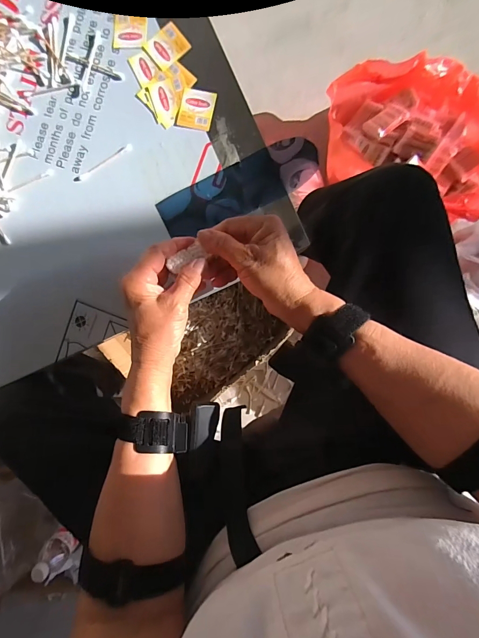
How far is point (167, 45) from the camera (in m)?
0.389
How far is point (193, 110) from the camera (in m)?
0.388
